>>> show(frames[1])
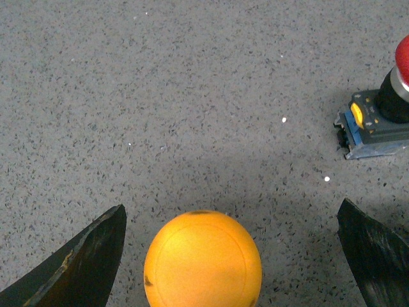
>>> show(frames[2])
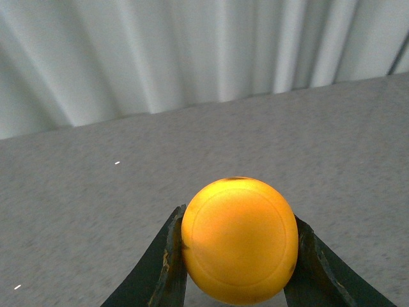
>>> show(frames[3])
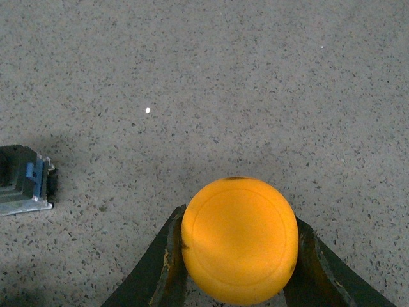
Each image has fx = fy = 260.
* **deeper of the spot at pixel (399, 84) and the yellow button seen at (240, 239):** the spot at pixel (399, 84)
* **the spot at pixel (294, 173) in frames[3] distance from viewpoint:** 18.4 cm
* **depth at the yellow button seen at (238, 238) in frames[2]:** 7.8 cm
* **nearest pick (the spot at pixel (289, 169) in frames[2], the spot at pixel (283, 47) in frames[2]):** the spot at pixel (289, 169) in frames[2]
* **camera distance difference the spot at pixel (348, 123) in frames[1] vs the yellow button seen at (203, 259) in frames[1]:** 8.6 cm
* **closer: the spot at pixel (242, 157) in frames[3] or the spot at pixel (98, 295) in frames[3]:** the spot at pixel (98, 295) in frames[3]
